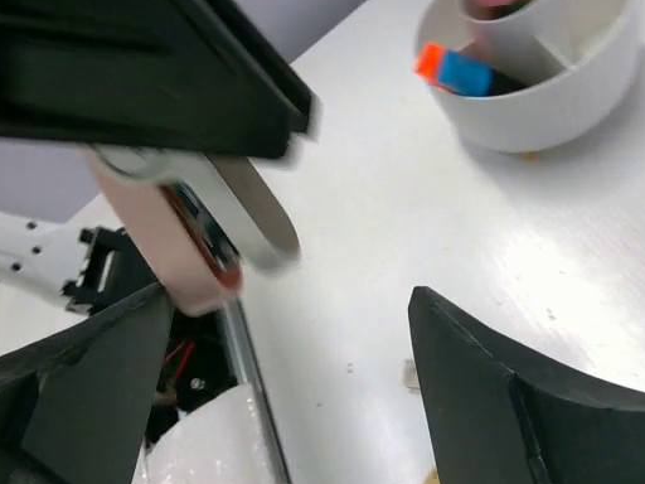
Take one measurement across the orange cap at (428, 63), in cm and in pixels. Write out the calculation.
Physical size: about 2.5 cm
Edges: (425, 78), (434, 43)
Size in the image = sqrt((434 - 425)^2 + (78 - 43)^2) = 36 px
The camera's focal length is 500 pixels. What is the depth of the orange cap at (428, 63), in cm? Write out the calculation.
Distance from the camera = focal length * physical size / size in the image = 500 * 2.5 / 36 = 34.7 cm
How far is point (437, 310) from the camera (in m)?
0.120
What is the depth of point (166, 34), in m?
0.115
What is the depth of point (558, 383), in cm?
7.6
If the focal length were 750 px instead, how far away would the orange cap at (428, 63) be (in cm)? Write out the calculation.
Distance from the camera = focal length * physical size / size in the image = 750 * 2.5 / 36 = 52.1 cm
